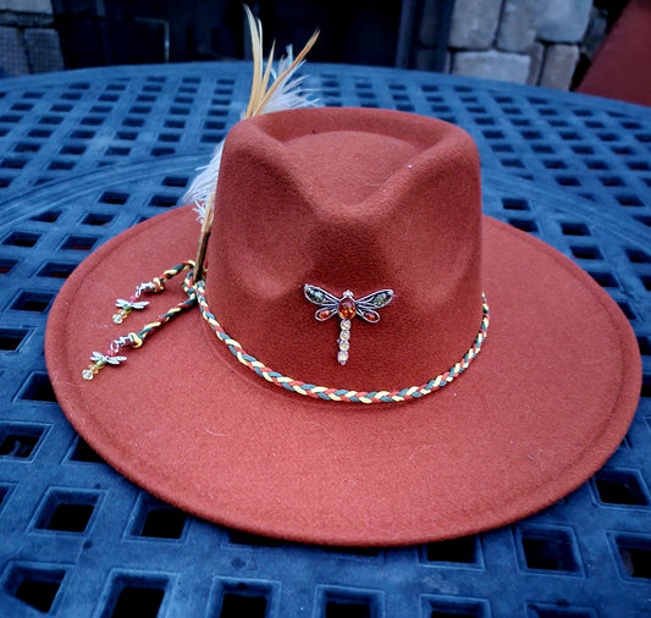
**Question:** Range to the spot at (429, 319), in inches? No need to be exact.
**Answer:** 20 in.

**Question:** Which is farther away in this picture, the spot at (440, 265) or the tan feather at (252, 110)?
**Answer:** The tan feather at (252, 110).

**Question:** What's the range from the camera to the white feather at (275, 103), in inches? No need to be exact.
**Answer:** 23 in.

**Question:** what depth is the multicolored braided cord at (259, 367) at
(Unit: inches) No need to be exact.
**Answer:** 20 in.

**Question:** Can you measure the white feather at (275, 103) to the spot at (429, 319), in inches? No need to be exact.
**Answer:** 8 in.

**Question:** Is the spot at (178, 381) more than 44 in from where the picture was taken? True or false?
**Answer:** False.

